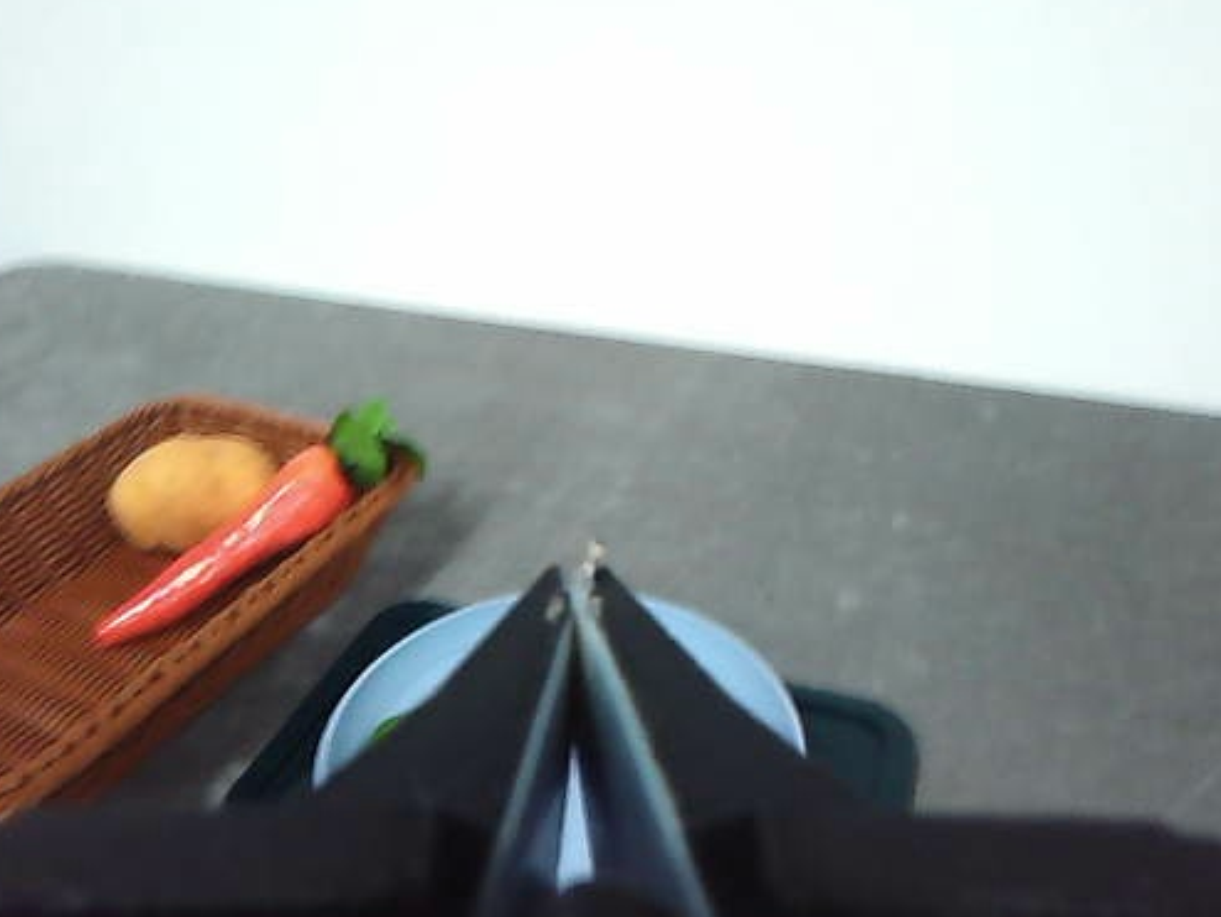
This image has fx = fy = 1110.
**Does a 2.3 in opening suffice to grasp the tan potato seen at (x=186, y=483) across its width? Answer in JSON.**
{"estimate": false}

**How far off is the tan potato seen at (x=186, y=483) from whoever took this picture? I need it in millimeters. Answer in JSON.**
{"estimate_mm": 583}

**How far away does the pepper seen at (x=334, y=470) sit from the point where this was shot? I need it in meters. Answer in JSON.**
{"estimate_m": 0.575}

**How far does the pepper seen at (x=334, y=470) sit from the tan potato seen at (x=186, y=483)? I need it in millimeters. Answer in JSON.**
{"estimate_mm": 80}

